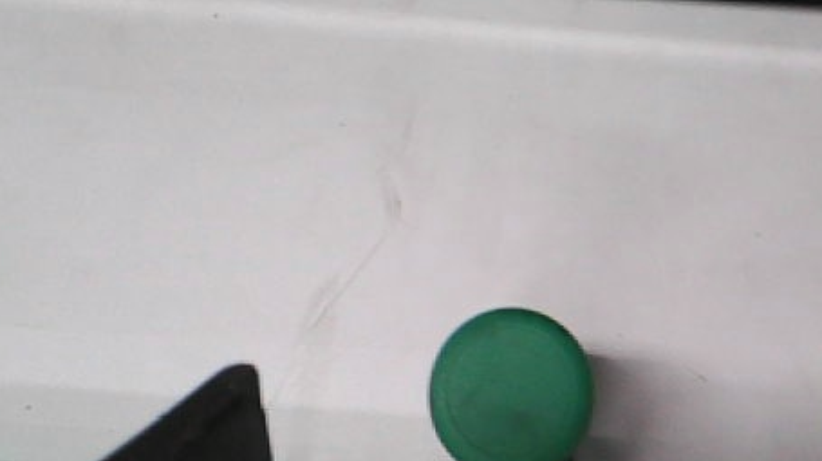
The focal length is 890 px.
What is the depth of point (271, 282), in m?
0.290
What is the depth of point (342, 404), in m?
0.274
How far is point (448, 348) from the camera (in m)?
0.207
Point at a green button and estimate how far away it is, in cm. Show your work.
Pixel: (510, 385)
Edges: (430, 395), (591, 395)
Apparent size = 591 − 430 = 161 px
True size ≈ 3.7 cm
Depth = focal length × true size / apparent size = 890 × 3.7 / 161 = 20.5 cm
